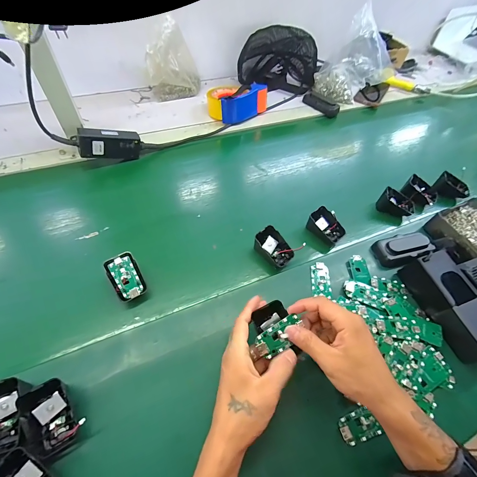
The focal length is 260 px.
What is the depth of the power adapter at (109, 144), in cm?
54.6
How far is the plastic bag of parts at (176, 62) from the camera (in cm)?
70.2
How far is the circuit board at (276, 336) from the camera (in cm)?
31.8
